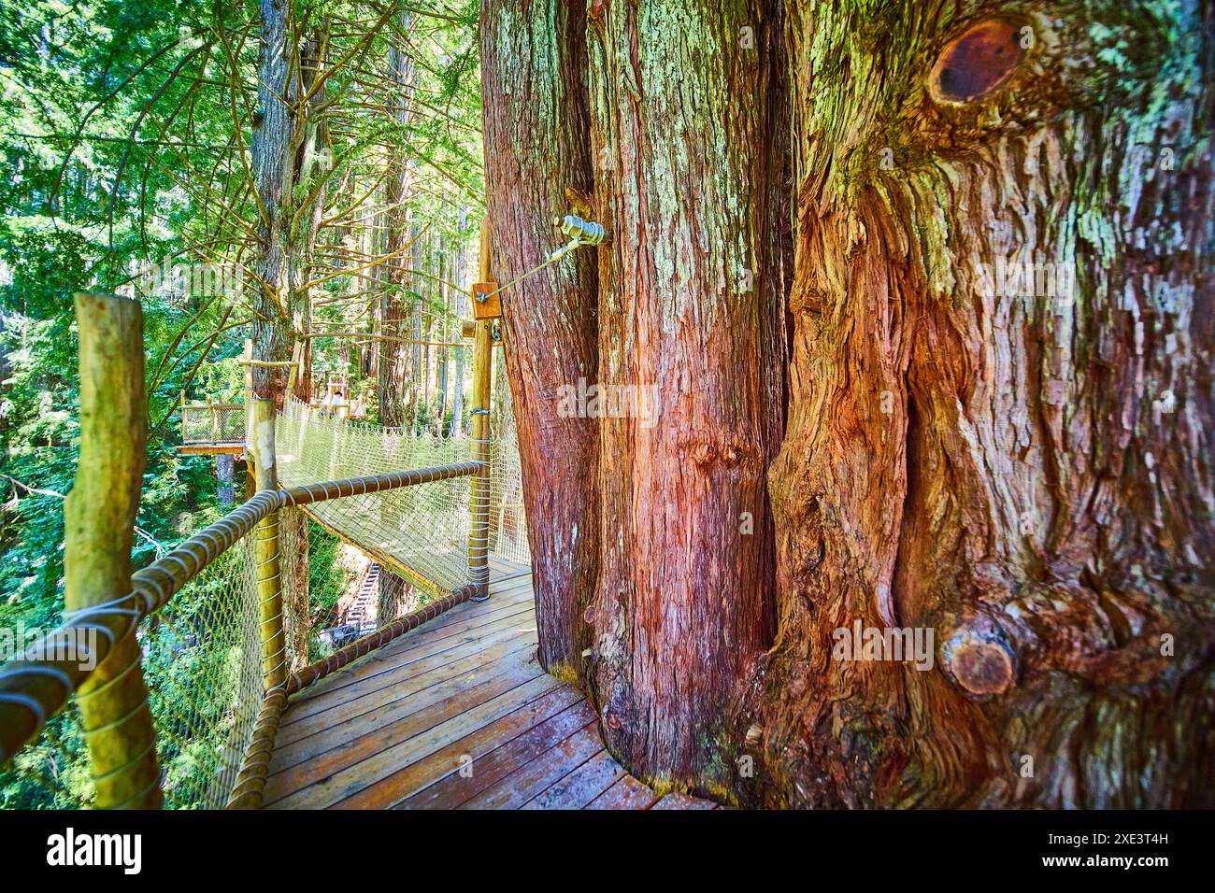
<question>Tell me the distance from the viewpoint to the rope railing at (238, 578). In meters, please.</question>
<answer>approximately 1.84 m</answer>
